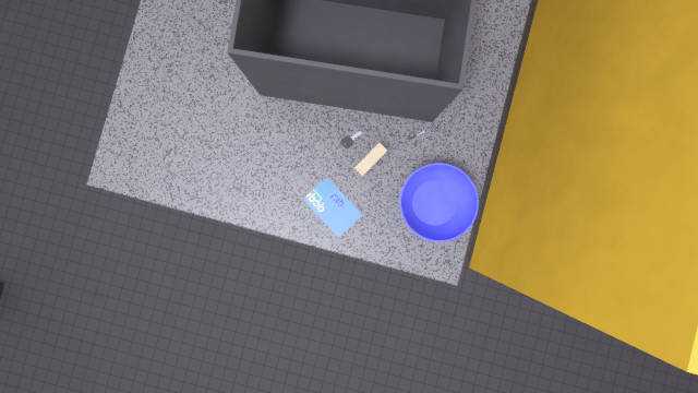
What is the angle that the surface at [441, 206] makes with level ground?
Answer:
0 deg
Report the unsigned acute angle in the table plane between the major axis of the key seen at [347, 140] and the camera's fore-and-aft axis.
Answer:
55 deg
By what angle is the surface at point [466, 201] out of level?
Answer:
50 deg
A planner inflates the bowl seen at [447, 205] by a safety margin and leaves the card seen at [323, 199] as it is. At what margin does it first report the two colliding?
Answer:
0.068 m
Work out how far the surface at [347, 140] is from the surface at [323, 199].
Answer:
0.105 m
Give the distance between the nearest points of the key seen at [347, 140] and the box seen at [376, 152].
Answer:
0.030 m
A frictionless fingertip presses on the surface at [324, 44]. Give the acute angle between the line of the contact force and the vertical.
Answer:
0 deg
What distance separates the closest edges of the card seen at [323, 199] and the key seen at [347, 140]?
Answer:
0.057 m
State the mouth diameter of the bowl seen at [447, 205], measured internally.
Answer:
0.117 m
